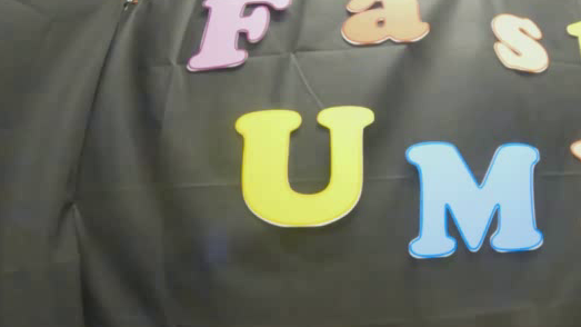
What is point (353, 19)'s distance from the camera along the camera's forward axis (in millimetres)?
929

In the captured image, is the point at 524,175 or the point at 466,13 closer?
the point at 524,175

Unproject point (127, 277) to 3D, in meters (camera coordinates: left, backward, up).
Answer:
(0.500, -0.920, -0.342)

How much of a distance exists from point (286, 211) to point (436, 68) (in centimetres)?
57.1

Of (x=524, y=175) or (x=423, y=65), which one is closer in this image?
(x=524, y=175)

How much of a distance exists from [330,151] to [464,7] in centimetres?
63.4

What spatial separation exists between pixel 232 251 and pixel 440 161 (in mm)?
579

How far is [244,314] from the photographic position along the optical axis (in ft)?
2.75

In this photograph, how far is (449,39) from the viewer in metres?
0.86

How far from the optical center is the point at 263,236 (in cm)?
86.3

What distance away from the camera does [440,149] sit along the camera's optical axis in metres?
0.82

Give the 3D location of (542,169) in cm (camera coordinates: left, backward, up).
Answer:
(-64.2, -75.2, 0.5)

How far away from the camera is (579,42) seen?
783 millimetres

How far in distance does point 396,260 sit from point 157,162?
0.71 metres

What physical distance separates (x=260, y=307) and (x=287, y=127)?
20.38 inches

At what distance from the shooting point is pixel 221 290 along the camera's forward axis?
86.1 cm

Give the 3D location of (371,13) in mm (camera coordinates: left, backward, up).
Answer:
(-199, -923, 493)

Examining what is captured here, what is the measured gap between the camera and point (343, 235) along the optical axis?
0.83 metres

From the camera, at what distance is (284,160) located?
2.891 ft

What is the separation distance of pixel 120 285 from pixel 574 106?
4.730 ft
